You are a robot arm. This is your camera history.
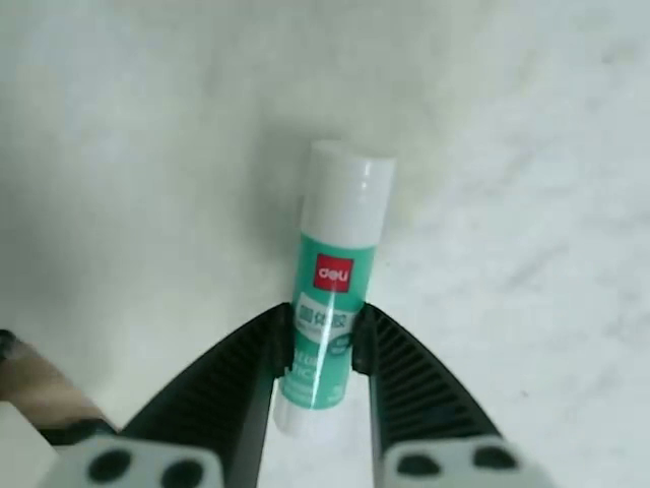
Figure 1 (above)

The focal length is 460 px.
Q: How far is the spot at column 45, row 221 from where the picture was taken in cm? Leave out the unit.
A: 15.4
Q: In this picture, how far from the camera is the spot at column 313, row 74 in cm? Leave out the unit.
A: 13.1
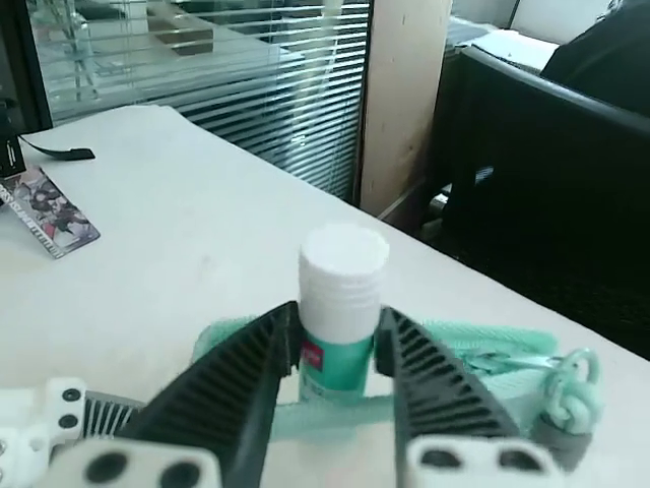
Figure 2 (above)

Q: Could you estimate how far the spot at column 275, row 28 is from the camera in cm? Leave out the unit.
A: 90.4
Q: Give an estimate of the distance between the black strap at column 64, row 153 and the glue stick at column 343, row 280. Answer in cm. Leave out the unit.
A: 56.2
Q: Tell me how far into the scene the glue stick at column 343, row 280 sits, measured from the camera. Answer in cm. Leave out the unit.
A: 11.7
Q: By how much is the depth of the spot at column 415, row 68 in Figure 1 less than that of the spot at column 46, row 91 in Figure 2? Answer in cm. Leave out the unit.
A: 51.0
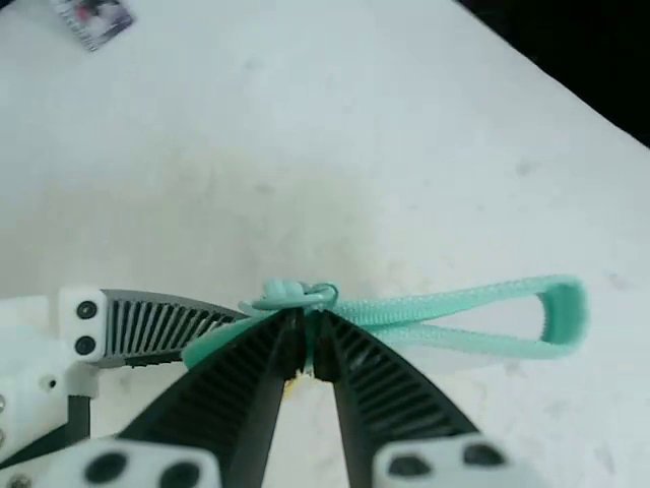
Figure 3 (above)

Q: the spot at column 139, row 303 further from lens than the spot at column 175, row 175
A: no
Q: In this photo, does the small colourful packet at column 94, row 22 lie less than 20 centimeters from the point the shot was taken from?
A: no
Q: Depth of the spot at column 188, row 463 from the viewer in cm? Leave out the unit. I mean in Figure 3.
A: 7.3
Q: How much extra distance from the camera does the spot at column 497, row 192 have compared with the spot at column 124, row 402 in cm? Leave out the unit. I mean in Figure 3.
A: 6.5
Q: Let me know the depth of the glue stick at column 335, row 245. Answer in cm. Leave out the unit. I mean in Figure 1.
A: 11.6
